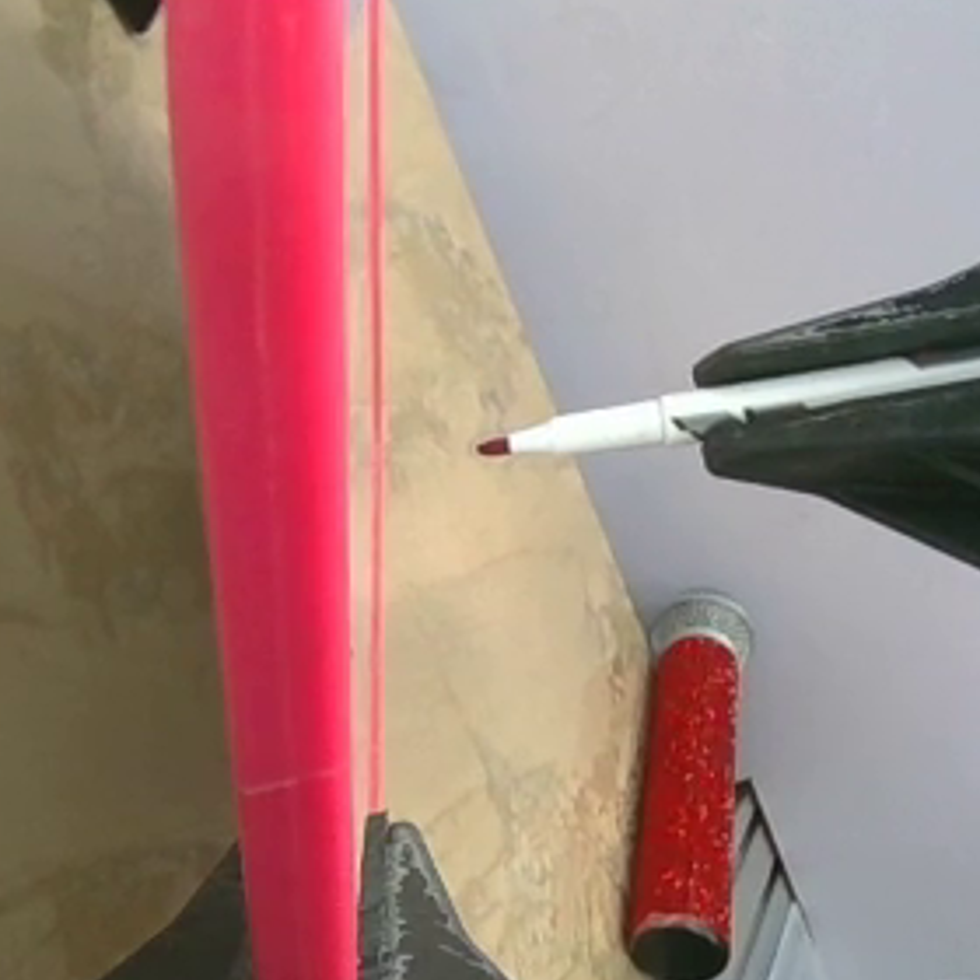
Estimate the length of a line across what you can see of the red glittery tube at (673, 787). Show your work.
Actual span ≈ 3.9 cm
Edges: (642, 786), (732, 791)
Span in pixels = √((732 - 642)² + (791 - 786)²) = 90 px
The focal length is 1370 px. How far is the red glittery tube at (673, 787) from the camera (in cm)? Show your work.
Distance from the camera = focal length × actual span / span in pixels = 1370 × 3.9 / 90 = 59.4 cm
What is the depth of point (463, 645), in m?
0.493
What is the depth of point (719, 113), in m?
0.635
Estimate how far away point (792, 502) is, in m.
0.665
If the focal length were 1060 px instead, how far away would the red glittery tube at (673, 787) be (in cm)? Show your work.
Distance from the camera = focal length × actual span / span in pixels = 1060 × 3.9 / 90 = 45.9 cm
